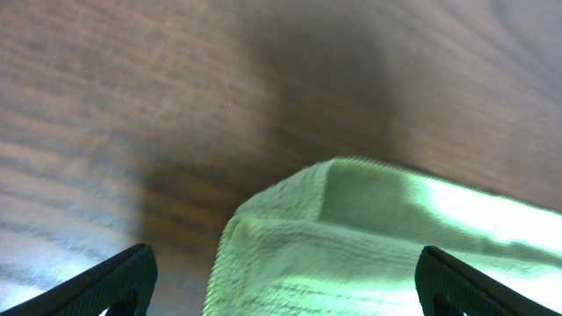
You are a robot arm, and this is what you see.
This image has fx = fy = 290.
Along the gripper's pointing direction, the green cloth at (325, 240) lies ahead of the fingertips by 3.2 cm.
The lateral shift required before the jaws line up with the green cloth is 2.1 cm to the right.
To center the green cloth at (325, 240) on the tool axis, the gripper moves 2.1 cm to the right and 2.1 cm down.
